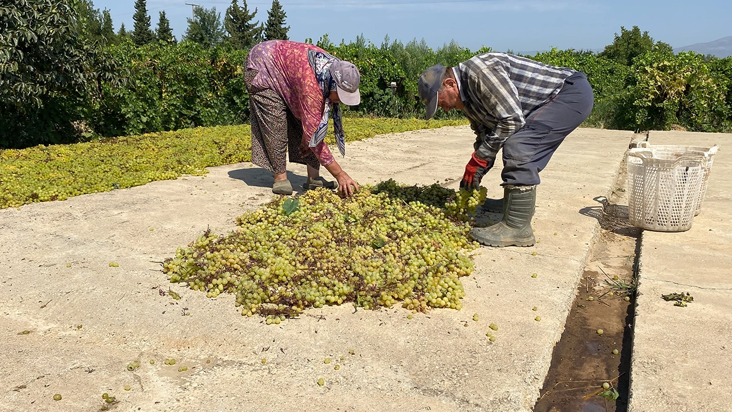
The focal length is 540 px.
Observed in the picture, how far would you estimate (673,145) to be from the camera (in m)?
4.59

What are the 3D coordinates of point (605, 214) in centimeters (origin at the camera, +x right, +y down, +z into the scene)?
(223, 8, 501)

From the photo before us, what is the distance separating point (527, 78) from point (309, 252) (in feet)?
6.54

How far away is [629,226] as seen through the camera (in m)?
4.75

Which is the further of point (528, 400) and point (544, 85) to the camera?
point (544, 85)

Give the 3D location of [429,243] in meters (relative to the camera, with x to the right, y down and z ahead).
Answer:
(0.45, 0.26, 3.80)

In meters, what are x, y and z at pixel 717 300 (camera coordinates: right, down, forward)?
(2.04, 0.55, 3.13)

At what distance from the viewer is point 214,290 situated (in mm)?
3238

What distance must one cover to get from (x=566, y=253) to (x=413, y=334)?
5.55ft

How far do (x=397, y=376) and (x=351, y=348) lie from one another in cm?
32

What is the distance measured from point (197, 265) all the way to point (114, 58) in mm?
6700

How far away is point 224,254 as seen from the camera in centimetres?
345

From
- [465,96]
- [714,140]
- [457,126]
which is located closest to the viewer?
[465,96]

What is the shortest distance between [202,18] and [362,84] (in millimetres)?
60873

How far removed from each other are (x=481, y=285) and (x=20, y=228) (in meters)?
3.58

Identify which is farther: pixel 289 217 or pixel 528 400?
pixel 289 217

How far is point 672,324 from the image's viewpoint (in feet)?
9.39

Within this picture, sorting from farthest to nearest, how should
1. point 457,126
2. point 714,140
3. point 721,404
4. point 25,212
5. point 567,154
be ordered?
point 457,126 > point 714,140 > point 567,154 > point 25,212 > point 721,404

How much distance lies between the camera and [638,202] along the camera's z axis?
4344mm

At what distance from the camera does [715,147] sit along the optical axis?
4.28m

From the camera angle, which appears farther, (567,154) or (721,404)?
(567,154)

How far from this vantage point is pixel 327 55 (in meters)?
4.90

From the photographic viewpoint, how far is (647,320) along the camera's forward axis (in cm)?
291
